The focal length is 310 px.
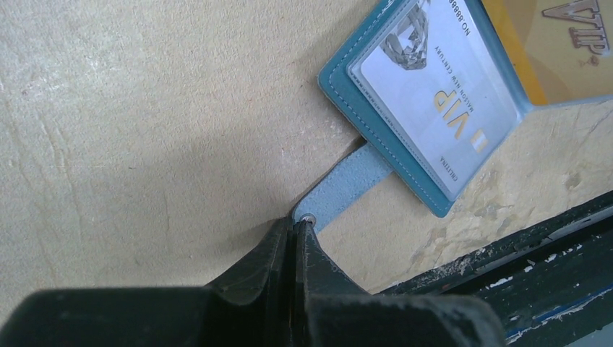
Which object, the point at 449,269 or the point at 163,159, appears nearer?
the point at 163,159

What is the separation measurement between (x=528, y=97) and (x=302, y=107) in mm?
116

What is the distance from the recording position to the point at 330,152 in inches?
5.73

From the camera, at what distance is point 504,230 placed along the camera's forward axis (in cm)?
20.5

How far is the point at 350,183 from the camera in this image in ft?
0.50

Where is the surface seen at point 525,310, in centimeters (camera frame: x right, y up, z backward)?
(17.0, -10.7, -24.3)

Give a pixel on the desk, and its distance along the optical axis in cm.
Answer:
(144, 108), 11.6 cm

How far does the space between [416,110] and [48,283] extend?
17.2 cm

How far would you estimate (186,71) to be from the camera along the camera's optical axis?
0.378 ft

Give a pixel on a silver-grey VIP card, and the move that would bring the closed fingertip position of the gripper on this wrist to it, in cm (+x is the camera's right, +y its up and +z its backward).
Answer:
[434,101], offset (6.1, 5.6, 1.3)

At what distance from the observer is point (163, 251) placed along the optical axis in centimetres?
13.9

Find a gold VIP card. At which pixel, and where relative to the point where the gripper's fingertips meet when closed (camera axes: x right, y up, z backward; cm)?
(564,43), offset (11.2, 7.9, 2.1)

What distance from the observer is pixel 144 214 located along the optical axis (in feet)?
0.43

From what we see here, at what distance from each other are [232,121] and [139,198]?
0.05 metres

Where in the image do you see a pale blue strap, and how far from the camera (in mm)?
(347, 188), 152 mm

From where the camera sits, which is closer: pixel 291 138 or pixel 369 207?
pixel 291 138

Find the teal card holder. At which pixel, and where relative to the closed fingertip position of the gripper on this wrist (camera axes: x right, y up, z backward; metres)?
[334, 81], offset (0.016, 0.060, 0.030)

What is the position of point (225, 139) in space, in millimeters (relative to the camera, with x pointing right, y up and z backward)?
(-35, 15, -129)

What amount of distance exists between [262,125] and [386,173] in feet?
0.21

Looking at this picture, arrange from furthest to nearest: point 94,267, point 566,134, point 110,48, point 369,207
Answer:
point 566,134
point 369,207
point 94,267
point 110,48

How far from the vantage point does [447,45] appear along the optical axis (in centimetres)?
12.9

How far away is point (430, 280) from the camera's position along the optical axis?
0.666ft
